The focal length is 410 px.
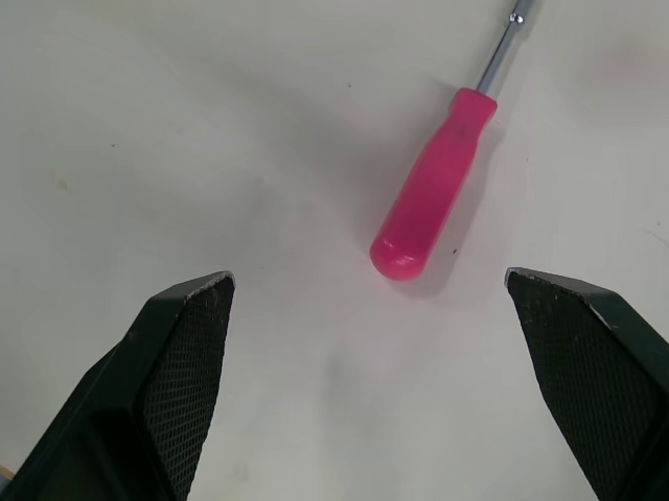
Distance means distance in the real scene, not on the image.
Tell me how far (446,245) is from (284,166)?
0.238 ft

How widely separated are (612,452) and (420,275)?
3.81 inches

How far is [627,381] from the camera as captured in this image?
6.1cm

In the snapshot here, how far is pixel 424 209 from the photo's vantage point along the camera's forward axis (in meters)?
0.147

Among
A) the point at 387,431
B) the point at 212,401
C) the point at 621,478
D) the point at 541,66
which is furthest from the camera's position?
the point at 541,66

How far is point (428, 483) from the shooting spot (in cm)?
13.6

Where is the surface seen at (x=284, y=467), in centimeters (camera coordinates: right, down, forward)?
(-1.6, 7.2, 13.5)

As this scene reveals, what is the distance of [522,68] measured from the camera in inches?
7.29

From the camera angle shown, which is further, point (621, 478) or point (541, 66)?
point (541, 66)

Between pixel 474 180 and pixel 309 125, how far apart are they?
72 millimetres

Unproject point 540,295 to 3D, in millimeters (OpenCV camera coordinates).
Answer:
(44, 10, 87)

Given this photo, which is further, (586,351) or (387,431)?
(387,431)

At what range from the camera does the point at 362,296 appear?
15.4 cm

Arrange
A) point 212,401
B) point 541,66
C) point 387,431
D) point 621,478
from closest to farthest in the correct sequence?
point 621,478, point 212,401, point 387,431, point 541,66

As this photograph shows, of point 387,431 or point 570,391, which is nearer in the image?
point 570,391

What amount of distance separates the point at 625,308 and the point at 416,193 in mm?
88

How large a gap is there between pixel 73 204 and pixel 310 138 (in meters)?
0.097

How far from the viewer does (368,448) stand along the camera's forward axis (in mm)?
140

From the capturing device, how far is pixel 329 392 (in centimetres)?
14.3

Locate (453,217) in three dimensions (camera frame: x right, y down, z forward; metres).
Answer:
(0.048, -0.013, 0.165)

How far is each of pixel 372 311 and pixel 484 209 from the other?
6.3cm

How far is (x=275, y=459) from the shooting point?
0.135 metres

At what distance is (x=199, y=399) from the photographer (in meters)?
0.075
